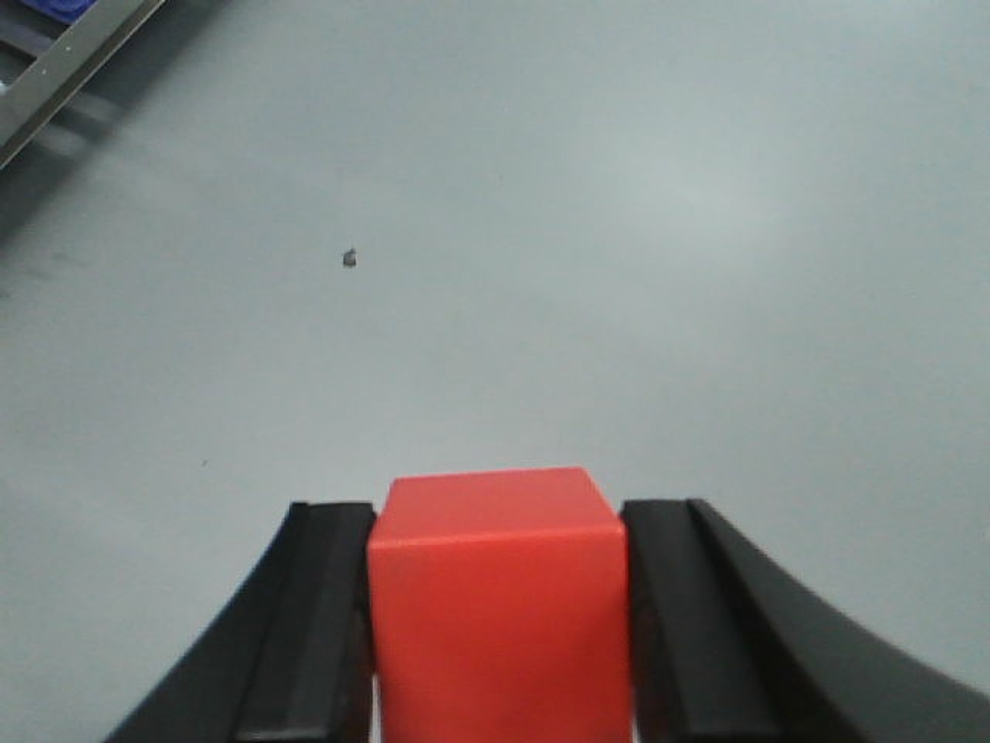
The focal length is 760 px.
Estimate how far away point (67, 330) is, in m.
0.994
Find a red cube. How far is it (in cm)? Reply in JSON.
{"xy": [500, 612], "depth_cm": 9.9}
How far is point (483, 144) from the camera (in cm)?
105.1
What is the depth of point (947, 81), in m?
1.067
